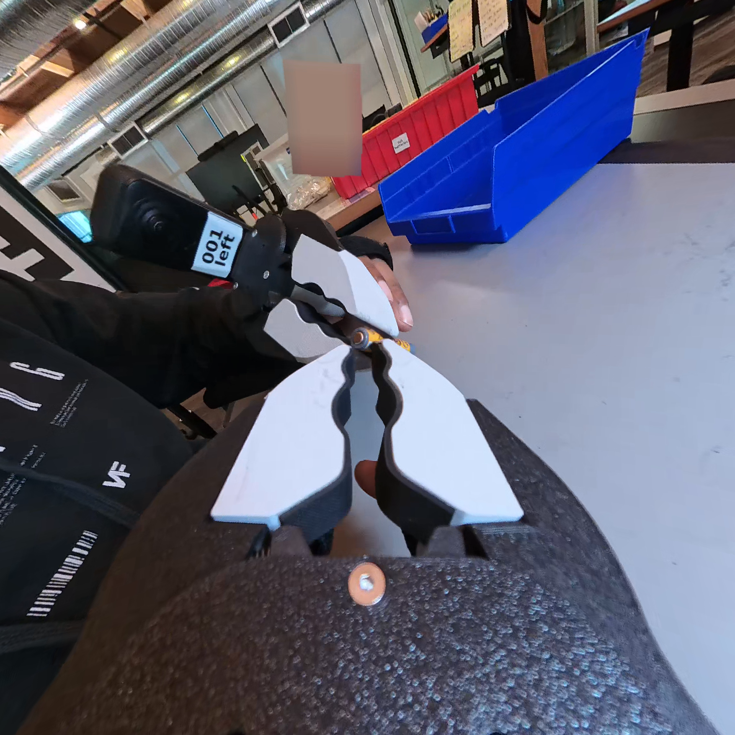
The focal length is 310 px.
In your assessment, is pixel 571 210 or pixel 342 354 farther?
pixel 571 210

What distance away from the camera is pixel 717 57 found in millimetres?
2457

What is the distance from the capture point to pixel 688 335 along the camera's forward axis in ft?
0.594

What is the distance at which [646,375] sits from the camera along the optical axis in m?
0.176

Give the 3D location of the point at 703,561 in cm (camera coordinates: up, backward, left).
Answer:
(-7.3, -11.5, -12.6)

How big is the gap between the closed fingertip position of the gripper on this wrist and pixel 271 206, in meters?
4.919

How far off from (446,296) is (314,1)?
7.461 metres

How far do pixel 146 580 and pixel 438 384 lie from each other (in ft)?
0.275

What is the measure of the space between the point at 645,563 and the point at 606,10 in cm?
670.1

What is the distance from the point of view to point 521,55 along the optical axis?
8.204 feet

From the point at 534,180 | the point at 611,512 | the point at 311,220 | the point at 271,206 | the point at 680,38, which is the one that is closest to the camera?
the point at 611,512

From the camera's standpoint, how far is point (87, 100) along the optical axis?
404.9 cm

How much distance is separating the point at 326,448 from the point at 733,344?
0.747 feet

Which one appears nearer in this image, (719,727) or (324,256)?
(719,727)

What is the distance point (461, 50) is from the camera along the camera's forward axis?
2.322 metres

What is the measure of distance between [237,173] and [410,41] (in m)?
3.275

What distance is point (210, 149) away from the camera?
4.817 meters

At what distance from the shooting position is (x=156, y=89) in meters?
4.465

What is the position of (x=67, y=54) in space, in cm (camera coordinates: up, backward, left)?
(381.0, -375.0, 364.7)

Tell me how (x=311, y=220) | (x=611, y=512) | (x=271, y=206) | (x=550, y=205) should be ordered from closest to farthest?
1. (x=611, y=512)
2. (x=311, y=220)
3. (x=550, y=205)
4. (x=271, y=206)

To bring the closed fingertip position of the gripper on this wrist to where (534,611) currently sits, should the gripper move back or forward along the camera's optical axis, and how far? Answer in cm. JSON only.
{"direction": "back", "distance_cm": 9.8}

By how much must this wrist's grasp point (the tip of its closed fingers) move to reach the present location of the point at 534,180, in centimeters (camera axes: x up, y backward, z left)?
(20.2, -20.3, -18.9)

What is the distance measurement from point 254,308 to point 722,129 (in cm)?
50.8

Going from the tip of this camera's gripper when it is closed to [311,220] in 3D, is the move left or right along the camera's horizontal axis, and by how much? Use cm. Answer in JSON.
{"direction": "left", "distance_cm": 3.3}

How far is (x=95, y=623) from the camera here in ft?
0.159

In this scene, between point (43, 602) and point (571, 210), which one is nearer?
point (43, 602)

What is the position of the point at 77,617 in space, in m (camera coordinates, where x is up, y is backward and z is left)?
(-0.150, -0.186, 0.175)
